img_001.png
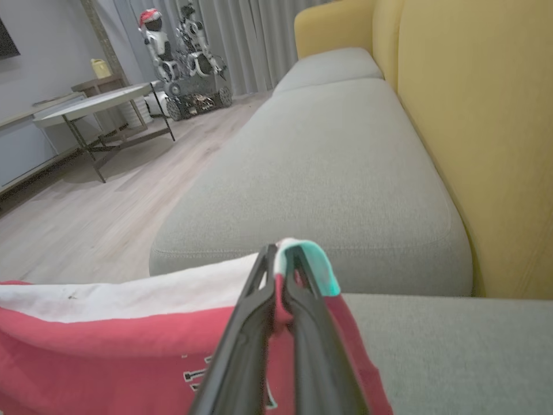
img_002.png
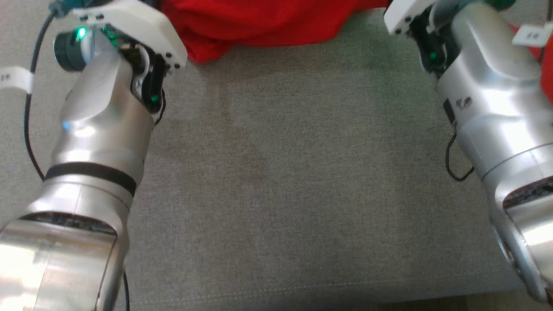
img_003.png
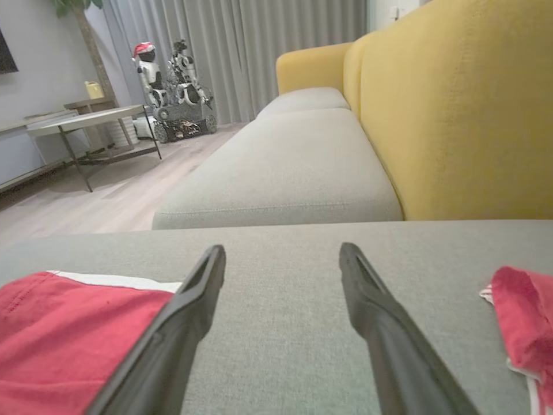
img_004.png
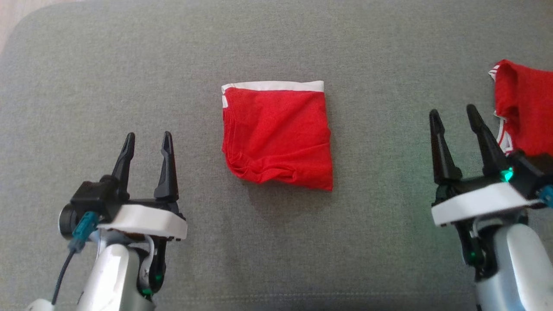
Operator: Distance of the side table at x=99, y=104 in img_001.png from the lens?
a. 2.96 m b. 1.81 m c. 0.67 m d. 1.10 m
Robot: b
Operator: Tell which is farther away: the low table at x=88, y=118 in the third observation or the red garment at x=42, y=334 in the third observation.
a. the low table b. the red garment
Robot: a
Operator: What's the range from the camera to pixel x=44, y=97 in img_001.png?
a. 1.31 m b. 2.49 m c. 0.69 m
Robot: b
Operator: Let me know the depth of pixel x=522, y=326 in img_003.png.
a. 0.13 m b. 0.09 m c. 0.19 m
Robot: c
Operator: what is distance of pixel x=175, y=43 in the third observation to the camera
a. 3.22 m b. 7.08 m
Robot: a
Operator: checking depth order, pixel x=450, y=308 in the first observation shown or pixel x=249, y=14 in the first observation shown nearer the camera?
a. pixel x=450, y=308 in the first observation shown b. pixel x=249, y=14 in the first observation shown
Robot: a
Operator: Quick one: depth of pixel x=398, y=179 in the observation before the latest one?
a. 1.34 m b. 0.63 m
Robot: b
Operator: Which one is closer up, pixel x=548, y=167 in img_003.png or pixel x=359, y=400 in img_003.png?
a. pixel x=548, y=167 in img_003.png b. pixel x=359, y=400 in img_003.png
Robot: b
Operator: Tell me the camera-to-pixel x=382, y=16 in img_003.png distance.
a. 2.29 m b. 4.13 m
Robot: a
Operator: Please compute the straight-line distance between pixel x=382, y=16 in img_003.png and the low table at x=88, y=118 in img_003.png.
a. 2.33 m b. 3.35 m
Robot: a
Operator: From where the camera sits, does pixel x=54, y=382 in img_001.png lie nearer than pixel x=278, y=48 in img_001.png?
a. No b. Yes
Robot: b
